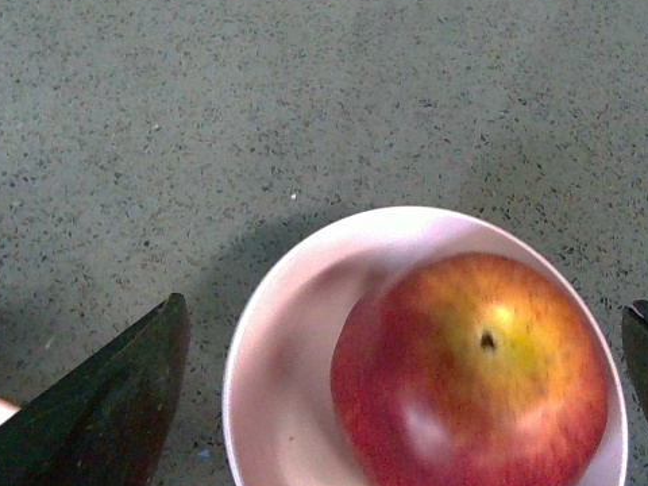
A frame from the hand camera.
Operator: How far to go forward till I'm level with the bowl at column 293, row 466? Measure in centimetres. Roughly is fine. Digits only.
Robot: 3
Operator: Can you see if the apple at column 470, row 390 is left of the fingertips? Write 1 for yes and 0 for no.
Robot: 0
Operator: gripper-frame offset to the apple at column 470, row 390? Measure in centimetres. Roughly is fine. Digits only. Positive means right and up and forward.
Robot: (2, -3, 1)
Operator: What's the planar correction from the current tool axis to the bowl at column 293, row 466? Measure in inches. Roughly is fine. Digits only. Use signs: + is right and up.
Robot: (-1, -3)
